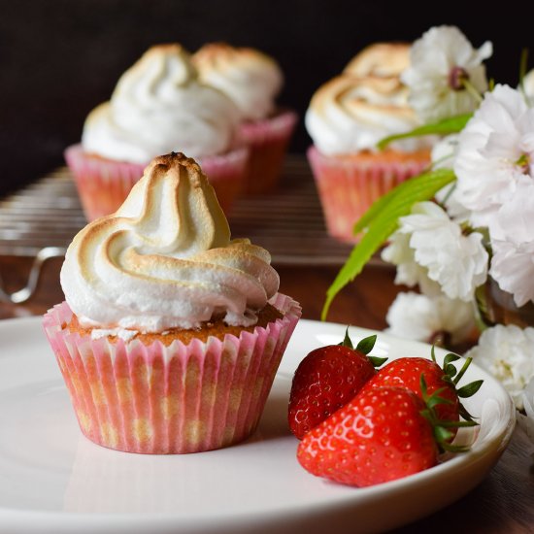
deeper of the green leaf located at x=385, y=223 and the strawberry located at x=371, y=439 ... The green leaf.
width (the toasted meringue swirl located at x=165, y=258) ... 2.2 inches.
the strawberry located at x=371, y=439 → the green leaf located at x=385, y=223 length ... 5.3 inches.
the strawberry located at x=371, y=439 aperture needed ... 0.9 inches.
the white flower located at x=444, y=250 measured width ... 1.2 inches.
